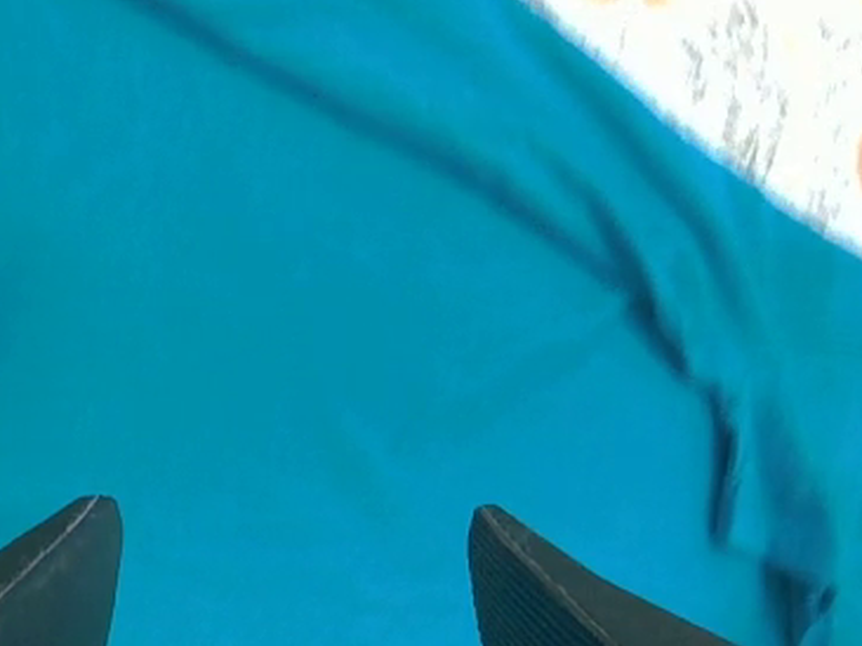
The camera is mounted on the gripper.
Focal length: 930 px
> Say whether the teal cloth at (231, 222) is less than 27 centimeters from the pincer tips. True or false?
true
